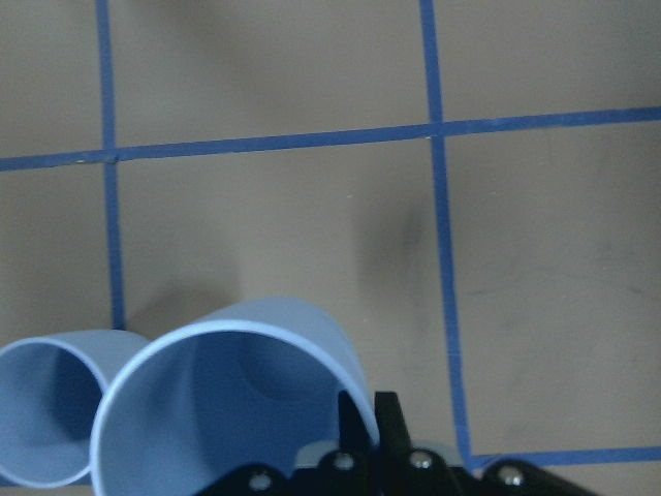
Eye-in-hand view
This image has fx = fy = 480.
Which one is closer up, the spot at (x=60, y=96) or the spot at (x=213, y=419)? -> the spot at (x=213, y=419)
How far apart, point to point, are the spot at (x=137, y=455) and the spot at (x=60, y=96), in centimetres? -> 31.2 centimetres
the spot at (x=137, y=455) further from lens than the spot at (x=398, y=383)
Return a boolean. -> false
